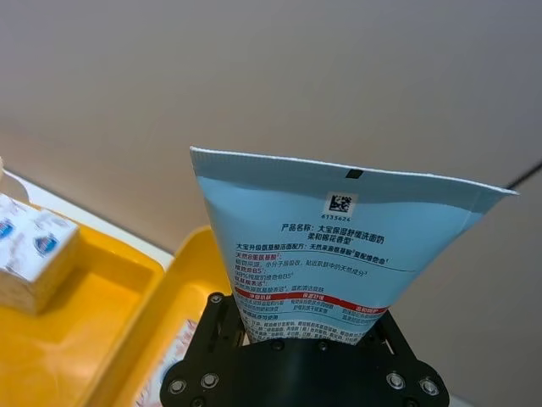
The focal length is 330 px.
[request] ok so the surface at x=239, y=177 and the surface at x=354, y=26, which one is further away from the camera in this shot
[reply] surface at x=354, y=26
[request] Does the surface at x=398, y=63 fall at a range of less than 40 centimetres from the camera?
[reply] Yes.
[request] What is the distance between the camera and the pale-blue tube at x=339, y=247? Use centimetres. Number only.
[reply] 9.1
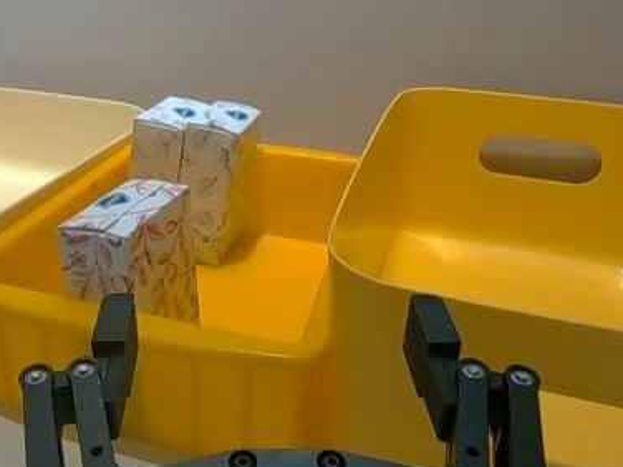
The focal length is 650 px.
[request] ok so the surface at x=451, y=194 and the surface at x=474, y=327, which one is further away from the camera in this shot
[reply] surface at x=451, y=194
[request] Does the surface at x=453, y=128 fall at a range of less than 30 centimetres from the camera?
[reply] No.
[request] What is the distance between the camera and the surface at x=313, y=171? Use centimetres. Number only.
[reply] 46.8
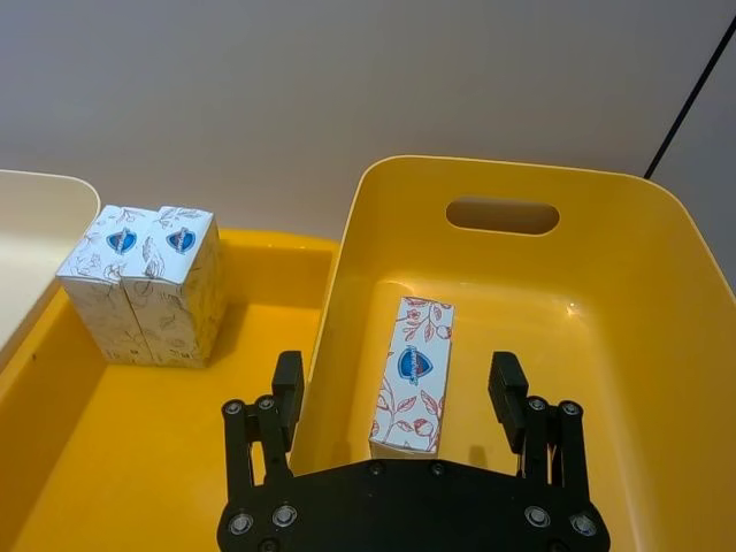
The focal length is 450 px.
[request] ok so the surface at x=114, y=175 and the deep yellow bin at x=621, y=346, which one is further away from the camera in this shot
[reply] surface at x=114, y=175
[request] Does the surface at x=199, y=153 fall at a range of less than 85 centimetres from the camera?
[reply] Yes.
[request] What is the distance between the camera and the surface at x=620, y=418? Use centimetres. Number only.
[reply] 30.1
